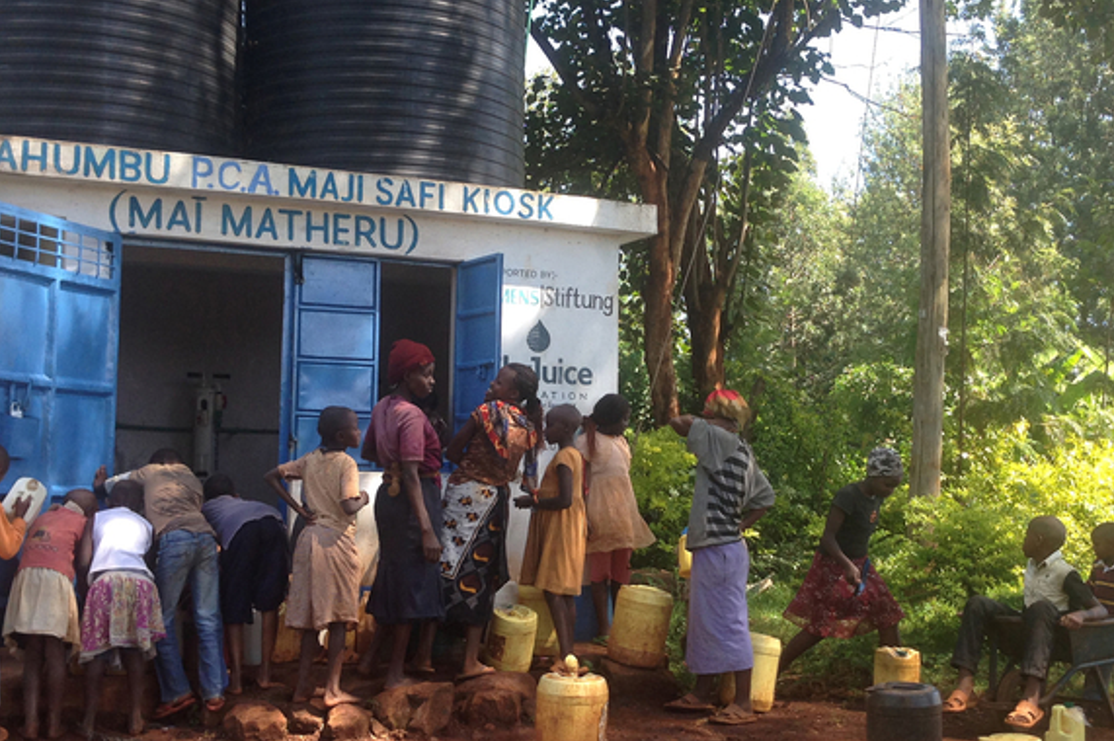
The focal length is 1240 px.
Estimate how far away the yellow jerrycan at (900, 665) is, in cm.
663.3
